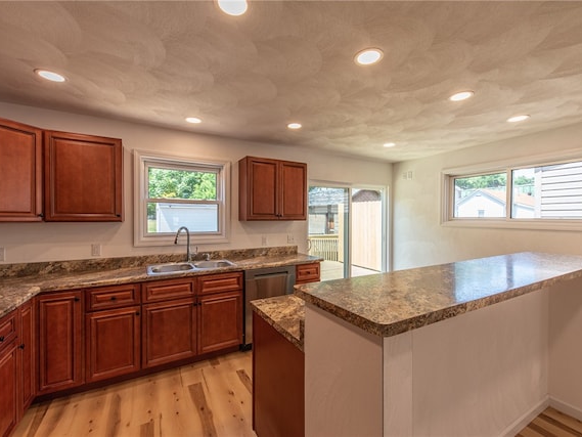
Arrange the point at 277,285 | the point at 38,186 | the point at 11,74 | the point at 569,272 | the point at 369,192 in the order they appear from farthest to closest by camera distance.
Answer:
the point at 369,192 → the point at 277,285 → the point at 38,186 → the point at 11,74 → the point at 569,272

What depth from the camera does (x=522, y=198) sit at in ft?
11.1

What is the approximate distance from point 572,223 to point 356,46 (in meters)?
3.10

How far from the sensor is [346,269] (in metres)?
4.64

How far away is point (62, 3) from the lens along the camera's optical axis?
3.94ft

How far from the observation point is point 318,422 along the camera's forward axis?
104 centimetres

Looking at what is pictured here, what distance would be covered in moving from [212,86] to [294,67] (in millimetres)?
674

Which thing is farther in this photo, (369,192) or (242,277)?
(369,192)

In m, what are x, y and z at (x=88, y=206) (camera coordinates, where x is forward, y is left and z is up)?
(2.42, 1.88, 0.11)

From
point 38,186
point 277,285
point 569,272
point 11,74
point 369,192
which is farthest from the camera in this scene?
point 369,192

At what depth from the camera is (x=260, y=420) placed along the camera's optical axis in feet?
5.33

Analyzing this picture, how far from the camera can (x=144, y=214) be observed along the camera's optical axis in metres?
2.91

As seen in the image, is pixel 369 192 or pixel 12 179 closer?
pixel 12 179

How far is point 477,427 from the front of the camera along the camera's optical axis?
1.46 metres

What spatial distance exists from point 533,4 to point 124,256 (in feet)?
11.6

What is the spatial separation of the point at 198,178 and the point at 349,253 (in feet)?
9.03

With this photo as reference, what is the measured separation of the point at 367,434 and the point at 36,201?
2.84 m

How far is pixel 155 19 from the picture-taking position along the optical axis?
131cm

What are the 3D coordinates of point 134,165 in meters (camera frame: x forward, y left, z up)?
(2.82, 1.69, 0.57)

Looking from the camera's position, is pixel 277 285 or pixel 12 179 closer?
pixel 12 179

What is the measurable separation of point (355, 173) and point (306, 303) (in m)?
3.78

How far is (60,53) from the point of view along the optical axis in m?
1.58

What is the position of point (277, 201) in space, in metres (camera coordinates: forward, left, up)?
(3.41, 0.17, 0.23)
